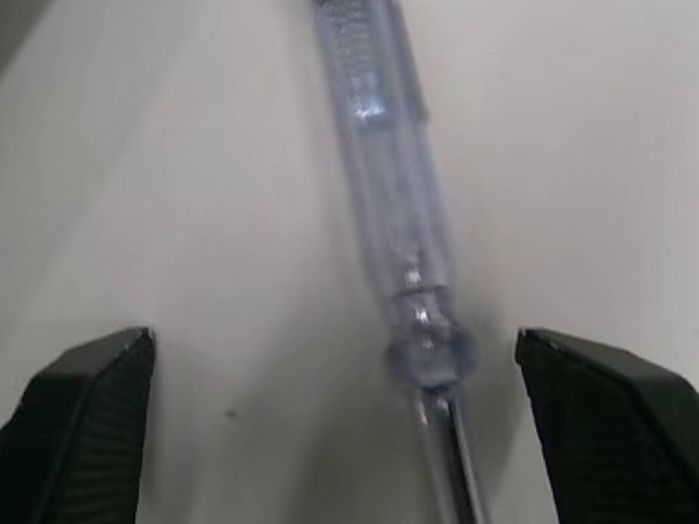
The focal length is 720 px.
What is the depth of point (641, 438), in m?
0.070
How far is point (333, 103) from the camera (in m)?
0.110
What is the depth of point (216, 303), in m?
0.103
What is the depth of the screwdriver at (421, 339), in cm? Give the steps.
True span ≈ 1.1 cm
Edge pixels: (388, 346), (465, 331)
Span in the image = √((465 − 388)² + (346 − 331)²) = 78 px
Distance = focal length × true span ÷ span in the image = 720 × 1.1 ÷ 78 = 10.2 cm
